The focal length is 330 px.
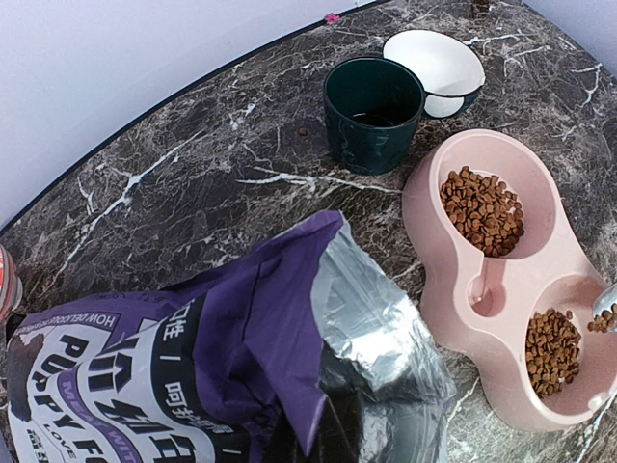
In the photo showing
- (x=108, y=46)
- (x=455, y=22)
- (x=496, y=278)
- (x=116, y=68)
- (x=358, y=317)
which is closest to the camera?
(x=358, y=317)

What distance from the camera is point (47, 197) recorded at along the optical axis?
364mm

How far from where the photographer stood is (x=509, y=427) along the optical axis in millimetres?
224

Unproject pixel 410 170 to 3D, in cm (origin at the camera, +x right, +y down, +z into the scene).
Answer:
(11.2, -6.4, 32.2)

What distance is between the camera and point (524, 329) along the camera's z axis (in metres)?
0.21

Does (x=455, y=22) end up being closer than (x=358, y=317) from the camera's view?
No

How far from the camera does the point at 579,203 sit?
28.8 centimetres

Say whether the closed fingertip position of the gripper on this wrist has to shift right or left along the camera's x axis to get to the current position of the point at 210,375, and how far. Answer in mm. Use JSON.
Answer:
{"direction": "left", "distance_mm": 31}

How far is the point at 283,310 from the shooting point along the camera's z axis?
3.94 inches

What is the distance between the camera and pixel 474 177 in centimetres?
29.7

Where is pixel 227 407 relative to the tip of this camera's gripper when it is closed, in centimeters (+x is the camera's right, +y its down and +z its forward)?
(-2.6, 0.1, 0.0)

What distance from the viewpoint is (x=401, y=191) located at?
1.033ft

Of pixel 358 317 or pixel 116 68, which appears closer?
pixel 358 317

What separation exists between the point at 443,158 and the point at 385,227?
8.4 centimetres

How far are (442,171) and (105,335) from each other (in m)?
0.29

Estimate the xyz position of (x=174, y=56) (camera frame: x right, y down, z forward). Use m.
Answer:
(-0.166, -0.231, 0.371)

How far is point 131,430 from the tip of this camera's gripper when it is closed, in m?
0.07

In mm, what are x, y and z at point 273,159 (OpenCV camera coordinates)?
(-28, -77, 341)

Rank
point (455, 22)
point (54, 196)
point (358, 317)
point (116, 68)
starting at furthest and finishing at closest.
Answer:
point (455, 22)
point (54, 196)
point (116, 68)
point (358, 317)

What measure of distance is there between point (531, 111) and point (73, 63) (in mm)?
569

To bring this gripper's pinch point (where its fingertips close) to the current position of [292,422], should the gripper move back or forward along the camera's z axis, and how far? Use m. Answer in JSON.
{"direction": "back", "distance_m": 0.023}

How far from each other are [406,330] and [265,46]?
420 mm

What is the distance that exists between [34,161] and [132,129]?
156 millimetres

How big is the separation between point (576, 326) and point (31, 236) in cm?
65.6

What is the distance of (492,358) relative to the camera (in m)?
0.22

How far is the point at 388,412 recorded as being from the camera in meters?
0.16
